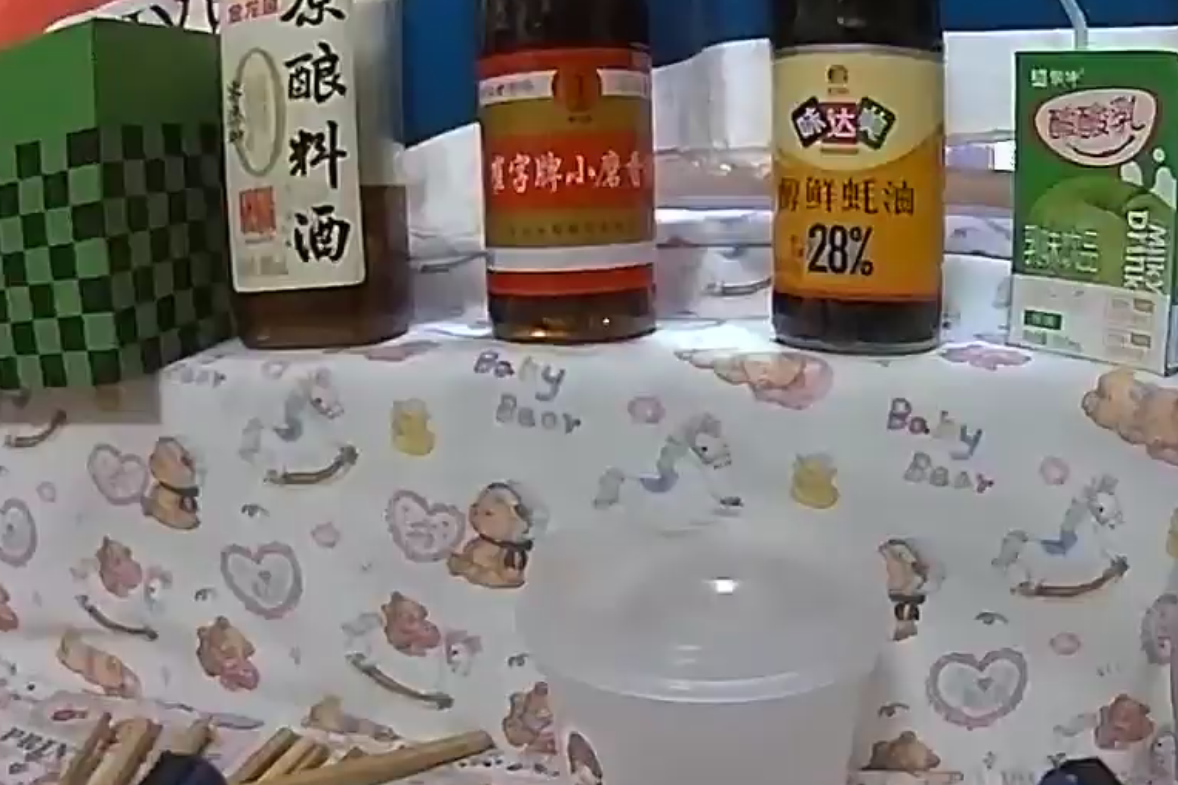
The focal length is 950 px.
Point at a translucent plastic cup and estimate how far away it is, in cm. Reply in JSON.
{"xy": [703, 662], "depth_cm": 20.3}
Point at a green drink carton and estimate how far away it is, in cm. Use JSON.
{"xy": [1115, 133], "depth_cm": 26.8}
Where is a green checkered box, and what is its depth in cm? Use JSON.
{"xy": [26, 210], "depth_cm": 28.1}
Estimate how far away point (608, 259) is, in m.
0.318
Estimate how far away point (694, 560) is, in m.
0.277
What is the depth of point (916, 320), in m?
0.295
